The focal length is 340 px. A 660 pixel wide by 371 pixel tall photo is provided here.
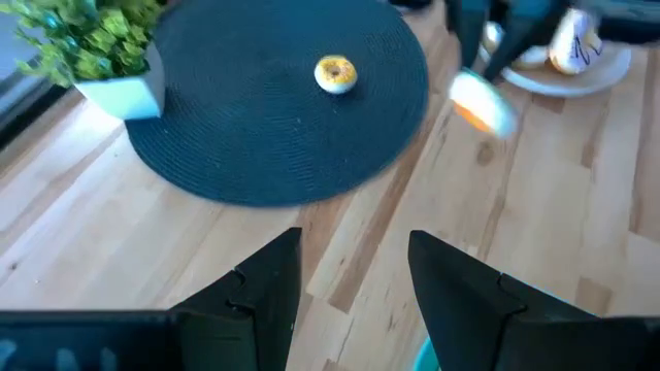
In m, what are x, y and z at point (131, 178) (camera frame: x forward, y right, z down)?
(0.343, -0.208, -0.010)

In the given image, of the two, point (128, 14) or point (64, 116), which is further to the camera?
point (64, 116)

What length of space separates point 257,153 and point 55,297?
222 mm

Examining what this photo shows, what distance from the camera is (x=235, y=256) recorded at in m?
0.31

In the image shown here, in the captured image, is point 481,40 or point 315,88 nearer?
point 481,40

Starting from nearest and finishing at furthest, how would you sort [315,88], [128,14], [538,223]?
[128,14]
[538,223]
[315,88]

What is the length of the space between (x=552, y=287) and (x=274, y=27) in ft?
1.46

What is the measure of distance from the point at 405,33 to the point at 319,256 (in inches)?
13.03

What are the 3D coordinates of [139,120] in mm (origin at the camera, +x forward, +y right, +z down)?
(375, -218, -78)

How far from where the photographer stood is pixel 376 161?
0.36 metres

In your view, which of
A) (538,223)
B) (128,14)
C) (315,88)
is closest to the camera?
(128,14)

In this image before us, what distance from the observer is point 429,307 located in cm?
8.9

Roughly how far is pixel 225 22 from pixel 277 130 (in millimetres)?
198

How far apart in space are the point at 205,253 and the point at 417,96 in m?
0.30

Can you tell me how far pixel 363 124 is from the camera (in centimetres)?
38.5

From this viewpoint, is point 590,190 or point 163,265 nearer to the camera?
point 163,265

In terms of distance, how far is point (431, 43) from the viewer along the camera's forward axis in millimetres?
450

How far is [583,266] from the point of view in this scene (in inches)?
12.70

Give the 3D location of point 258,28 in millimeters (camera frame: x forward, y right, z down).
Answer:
(449, -100, -217)

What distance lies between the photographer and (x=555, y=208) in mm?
349

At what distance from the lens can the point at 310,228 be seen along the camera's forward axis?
32.8cm

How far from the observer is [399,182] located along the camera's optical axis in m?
0.35

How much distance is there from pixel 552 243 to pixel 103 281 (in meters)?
0.43
